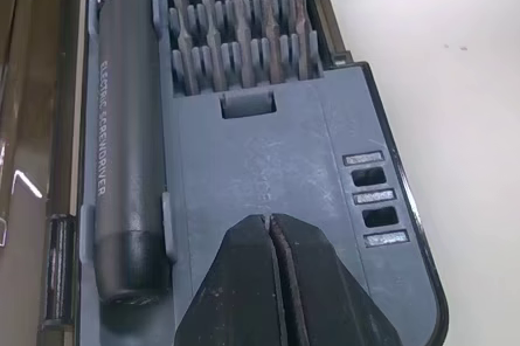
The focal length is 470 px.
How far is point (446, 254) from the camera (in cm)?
11.5
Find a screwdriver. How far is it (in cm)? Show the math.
Pixel: (122, 147)
Edge pixels: (100, 108), (160, 106)
Apparent size = √((160 − 100)² + (108 − 106)²) = 60 px
Physical size ≈ 1.5 cm
Depth = focal length × physical size / apparent size = 470 × 1.5 / 60 = 11.8 cm
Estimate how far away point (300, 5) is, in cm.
13.2
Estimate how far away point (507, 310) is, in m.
0.109
